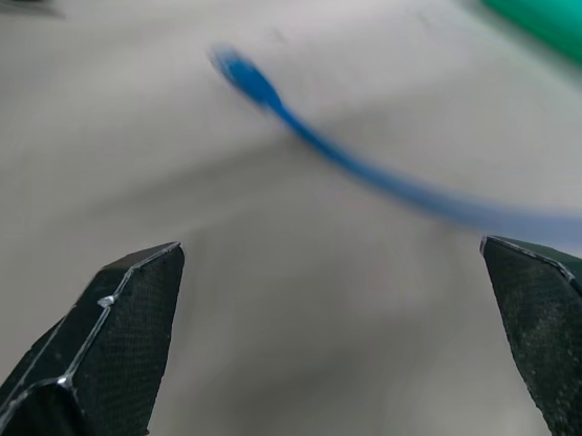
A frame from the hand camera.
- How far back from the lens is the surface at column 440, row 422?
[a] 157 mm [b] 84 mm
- b
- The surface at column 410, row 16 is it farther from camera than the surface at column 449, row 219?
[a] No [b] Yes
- b
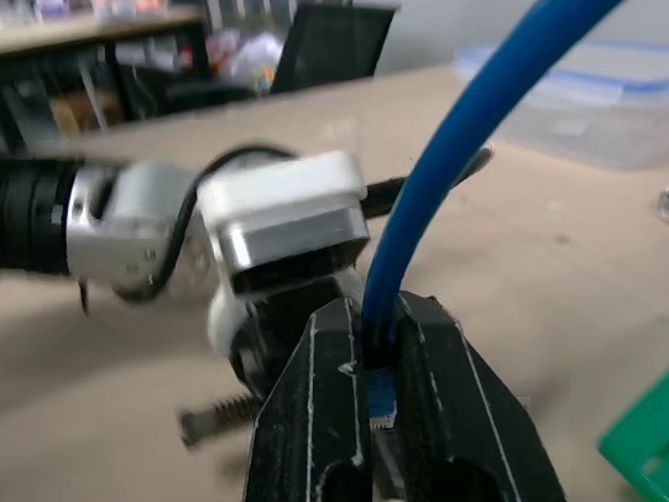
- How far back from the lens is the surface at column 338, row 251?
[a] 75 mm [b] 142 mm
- b
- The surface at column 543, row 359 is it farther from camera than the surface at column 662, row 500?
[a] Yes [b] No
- a
